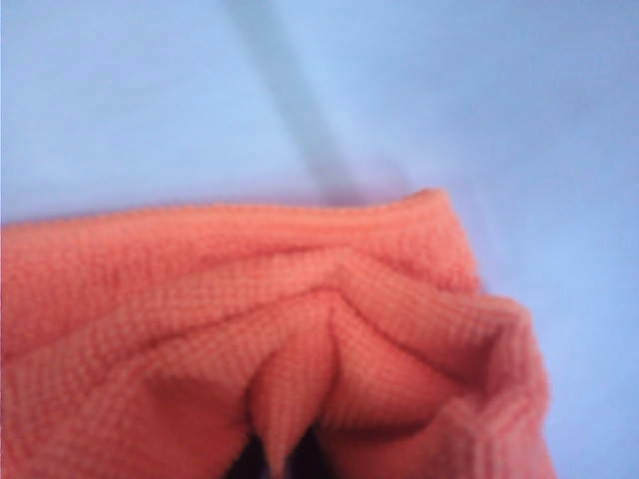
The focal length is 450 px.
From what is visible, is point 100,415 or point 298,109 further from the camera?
point 298,109

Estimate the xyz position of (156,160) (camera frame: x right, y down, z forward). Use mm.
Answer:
(-34, -16, 89)

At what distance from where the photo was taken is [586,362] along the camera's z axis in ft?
0.410

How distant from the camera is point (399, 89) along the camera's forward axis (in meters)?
0.095

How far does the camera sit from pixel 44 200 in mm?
87

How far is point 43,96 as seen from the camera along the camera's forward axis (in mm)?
83

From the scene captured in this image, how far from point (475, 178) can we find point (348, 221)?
1.27 inches

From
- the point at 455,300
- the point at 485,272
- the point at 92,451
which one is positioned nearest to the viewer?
the point at 92,451

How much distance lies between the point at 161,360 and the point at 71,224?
32 millimetres

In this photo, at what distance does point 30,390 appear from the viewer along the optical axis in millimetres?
75

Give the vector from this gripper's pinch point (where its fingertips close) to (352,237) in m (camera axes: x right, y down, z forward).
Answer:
(0.014, -0.039, 0.000)

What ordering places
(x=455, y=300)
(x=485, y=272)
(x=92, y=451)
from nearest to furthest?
(x=92, y=451)
(x=455, y=300)
(x=485, y=272)

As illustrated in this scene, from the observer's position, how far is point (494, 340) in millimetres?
82

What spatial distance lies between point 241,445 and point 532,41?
0.332 ft

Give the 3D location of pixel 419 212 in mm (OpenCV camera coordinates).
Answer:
(20, -6, 98)

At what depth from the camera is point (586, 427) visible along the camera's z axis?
13.1 centimetres

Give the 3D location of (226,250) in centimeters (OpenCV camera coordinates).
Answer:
(-2.0, 0.2, 9.1)

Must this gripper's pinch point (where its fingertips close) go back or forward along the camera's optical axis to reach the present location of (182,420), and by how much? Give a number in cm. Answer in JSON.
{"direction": "back", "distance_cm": 1.7}

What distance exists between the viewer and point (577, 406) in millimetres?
128

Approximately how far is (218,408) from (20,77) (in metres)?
0.069

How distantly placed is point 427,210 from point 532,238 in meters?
0.032

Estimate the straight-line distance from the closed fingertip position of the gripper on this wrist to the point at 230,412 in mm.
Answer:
17

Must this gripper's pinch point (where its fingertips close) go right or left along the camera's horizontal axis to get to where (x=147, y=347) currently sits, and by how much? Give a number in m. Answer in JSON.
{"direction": "left", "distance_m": 0.023}

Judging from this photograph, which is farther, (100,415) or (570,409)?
(570,409)

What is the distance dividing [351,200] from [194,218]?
0.034m

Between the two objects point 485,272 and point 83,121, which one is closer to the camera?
point 83,121

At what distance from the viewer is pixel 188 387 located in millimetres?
78
